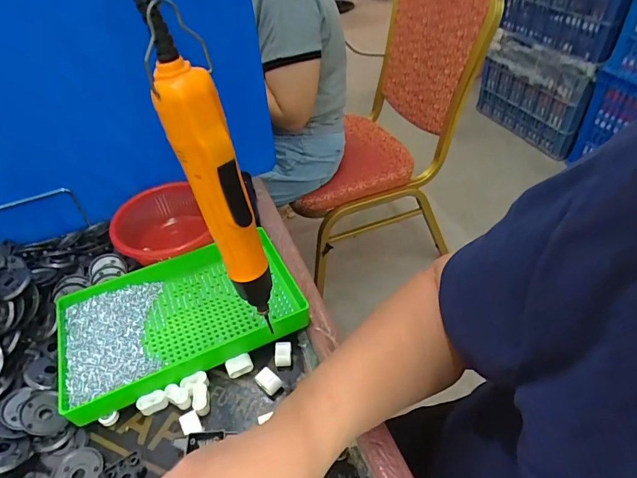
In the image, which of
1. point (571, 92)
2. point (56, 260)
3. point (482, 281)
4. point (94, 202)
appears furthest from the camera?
point (571, 92)

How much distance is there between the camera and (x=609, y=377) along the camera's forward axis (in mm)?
195

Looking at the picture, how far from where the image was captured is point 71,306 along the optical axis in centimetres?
46.6

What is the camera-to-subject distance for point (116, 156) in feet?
1.816

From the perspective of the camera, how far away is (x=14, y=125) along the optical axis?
51.0 centimetres

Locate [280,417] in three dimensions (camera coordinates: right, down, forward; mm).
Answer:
(-26, 121, 281)

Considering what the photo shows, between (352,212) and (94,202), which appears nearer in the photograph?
(94,202)

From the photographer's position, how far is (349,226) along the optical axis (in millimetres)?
1133

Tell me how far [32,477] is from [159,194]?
0.342 metres

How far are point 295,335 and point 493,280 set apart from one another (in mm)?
233

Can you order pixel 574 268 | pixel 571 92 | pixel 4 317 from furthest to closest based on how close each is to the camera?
pixel 571 92 → pixel 4 317 → pixel 574 268

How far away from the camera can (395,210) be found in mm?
1171

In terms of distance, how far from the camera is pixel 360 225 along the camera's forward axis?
1.153 m

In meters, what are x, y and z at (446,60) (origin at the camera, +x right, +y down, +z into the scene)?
(0.332, -0.464, 1.080)

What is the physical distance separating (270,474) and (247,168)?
34.75 inches

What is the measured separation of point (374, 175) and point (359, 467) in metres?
0.817

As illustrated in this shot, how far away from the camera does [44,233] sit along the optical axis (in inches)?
22.63

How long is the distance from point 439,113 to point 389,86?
0.214 meters

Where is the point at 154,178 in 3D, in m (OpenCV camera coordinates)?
(-0.235, -0.086, 0.596)

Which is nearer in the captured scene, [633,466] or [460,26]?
[633,466]

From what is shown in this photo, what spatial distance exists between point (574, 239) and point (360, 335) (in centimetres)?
19.7

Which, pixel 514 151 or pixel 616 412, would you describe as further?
pixel 514 151

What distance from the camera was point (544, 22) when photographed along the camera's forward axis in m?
1.690
